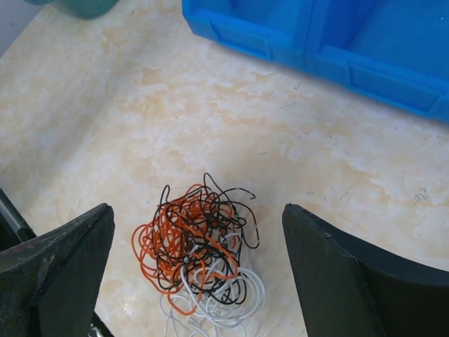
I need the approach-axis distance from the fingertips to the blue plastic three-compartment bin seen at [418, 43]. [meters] 0.205 meters
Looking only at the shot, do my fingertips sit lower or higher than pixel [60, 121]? lower
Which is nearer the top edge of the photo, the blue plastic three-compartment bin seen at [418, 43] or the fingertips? the blue plastic three-compartment bin seen at [418, 43]
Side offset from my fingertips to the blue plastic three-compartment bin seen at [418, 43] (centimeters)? right: 20.6 centimeters
